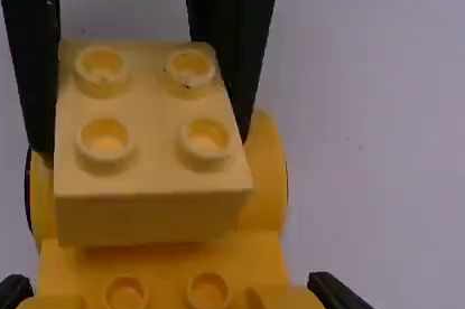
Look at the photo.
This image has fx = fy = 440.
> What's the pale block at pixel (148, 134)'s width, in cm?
My estimate is 3.3 cm.
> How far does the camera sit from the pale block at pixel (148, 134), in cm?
Depth: 7.8 cm.
